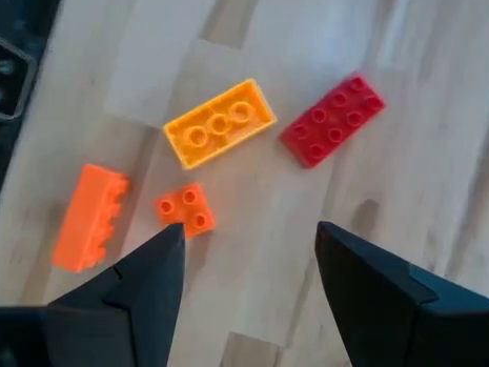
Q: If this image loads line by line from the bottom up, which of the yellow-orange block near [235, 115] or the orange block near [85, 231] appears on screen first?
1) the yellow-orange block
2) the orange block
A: 2
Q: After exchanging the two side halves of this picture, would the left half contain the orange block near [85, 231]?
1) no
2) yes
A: 1
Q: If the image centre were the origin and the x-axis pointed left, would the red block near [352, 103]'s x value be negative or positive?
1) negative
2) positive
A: 1
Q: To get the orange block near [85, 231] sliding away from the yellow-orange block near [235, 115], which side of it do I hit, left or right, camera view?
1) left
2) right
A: 2
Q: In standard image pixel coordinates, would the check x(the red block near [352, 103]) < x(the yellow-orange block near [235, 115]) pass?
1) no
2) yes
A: 1
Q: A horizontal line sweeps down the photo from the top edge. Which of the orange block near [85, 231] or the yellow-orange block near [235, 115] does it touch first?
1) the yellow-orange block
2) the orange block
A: 1
